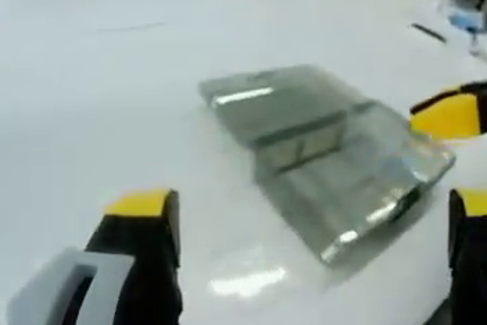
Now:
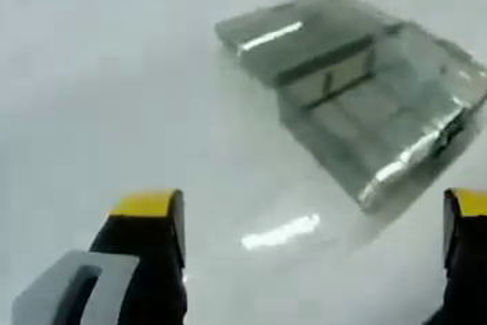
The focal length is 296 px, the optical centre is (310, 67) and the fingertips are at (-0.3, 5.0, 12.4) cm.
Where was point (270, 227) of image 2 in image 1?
[239, 275]
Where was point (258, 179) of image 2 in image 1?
[230, 230]
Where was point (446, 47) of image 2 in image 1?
[409, 126]
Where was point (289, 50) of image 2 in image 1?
[267, 118]
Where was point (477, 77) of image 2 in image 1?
[437, 153]
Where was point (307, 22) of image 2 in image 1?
[283, 92]
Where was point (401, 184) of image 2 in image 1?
[361, 245]
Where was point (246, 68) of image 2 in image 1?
[225, 128]
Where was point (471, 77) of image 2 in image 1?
[430, 153]
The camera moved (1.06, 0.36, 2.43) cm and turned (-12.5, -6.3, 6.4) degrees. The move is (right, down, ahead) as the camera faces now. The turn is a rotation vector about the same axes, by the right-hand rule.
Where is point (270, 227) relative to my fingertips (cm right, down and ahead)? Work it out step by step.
Match in image 1: (239, 275)
Lens distortion: too large to triangulate
Depth by eye ≈ 17.4 cm
Right of the camera ≈ -2.6 cm
Down from the camera ≈ 10.6 cm
Offset = (right, down, depth) − fingertips = (-2.6, 10.6, 17.4) − (-0.3, 5.0, 12.4) = (-2.3, 5.6, 5.0) cm
Between the fingers? no
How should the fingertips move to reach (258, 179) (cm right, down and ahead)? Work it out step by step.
Match in image 1: (230, 230)
Lens distortion: too large to triangulate
Depth by eye ≈ 20.2 cm
Right of the camera ≈ -3.8 cm
Down from the camera ≈ 8.2 cm
Offset = (right, down, depth) − fingertips = (-3.8, 8.2, 20.2) − (-0.3, 5.0, 12.4) = (-3.5, 3.2, 7.8) cm
Between the fingers? no
